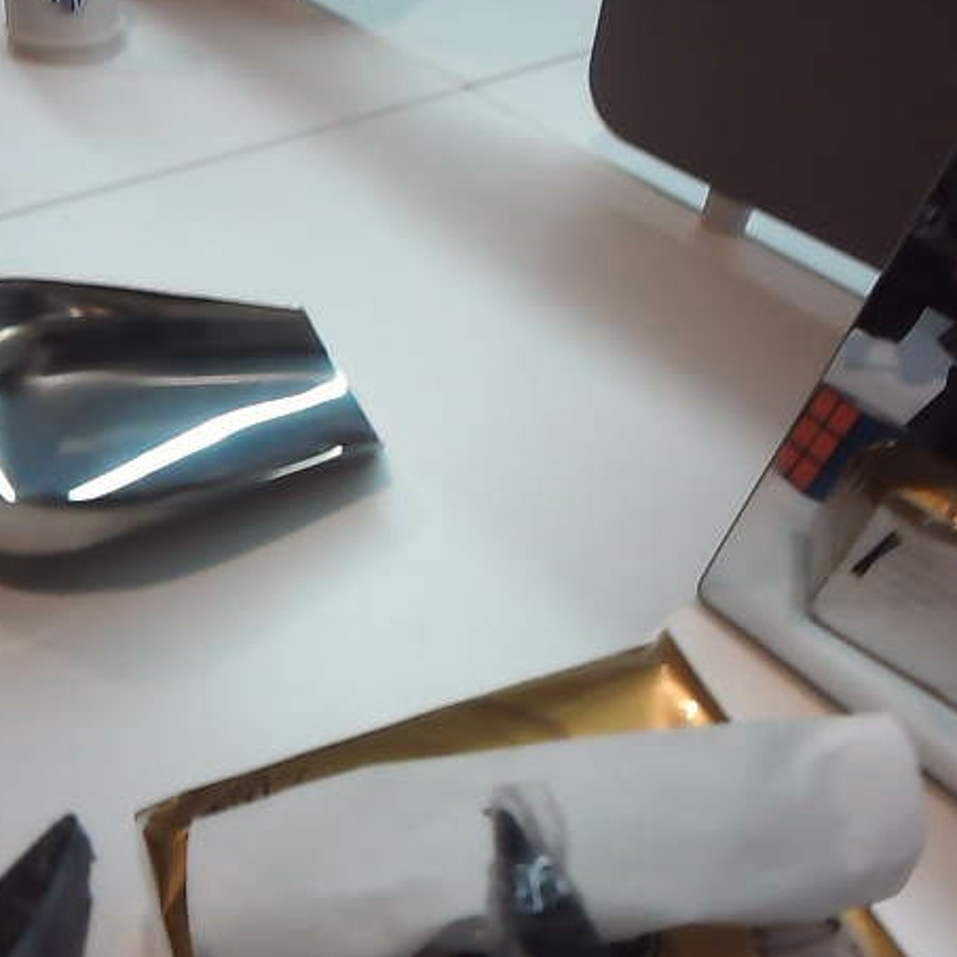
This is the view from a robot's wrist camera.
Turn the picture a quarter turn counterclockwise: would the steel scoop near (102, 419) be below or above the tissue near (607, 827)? below
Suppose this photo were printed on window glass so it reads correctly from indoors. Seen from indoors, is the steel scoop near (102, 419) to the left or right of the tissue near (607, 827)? left
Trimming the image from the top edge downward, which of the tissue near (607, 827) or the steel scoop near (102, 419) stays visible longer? the tissue
